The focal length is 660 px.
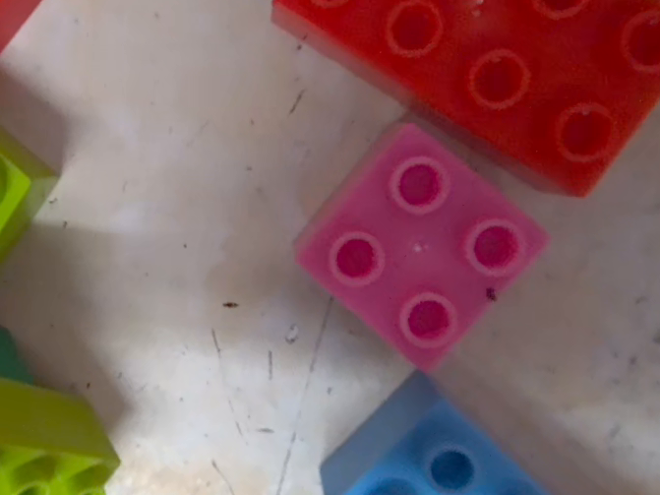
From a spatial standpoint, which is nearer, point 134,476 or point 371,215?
point 371,215

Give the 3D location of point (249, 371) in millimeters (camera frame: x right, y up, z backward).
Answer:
(-19, -26, -155)

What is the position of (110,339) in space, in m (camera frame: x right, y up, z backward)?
(-0.051, -0.020, -0.151)

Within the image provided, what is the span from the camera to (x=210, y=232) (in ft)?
0.493

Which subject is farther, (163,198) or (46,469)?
(163,198)

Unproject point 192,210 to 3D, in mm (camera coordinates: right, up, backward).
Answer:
(-31, 8, -149)

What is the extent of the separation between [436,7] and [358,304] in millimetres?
51

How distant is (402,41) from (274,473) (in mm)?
91

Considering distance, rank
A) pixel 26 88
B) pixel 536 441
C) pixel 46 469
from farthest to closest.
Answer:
pixel 536 441 > pixel 26 88 > pixel 46 469

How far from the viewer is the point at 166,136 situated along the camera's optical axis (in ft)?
0.482

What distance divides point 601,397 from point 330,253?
68mm

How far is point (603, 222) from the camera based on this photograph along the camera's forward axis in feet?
0.517

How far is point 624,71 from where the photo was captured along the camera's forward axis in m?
0.135

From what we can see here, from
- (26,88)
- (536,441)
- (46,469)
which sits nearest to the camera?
(46,469)

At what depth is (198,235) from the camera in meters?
0.150

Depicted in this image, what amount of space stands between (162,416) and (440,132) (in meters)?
0.084

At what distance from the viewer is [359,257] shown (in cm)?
13.3

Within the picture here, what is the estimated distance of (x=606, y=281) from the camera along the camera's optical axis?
159 millimetres

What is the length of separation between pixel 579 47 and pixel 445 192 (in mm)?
31

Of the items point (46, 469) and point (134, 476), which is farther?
point (134, 476)

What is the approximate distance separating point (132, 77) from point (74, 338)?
59 millimetres

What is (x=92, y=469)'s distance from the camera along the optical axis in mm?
132

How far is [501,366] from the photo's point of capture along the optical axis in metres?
0.159
